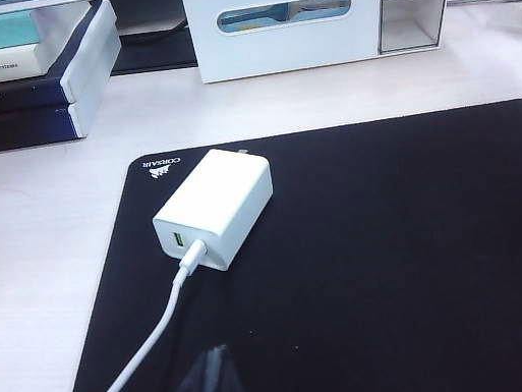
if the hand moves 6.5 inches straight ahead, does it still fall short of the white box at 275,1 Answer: yes
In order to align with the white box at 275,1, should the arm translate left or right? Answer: right
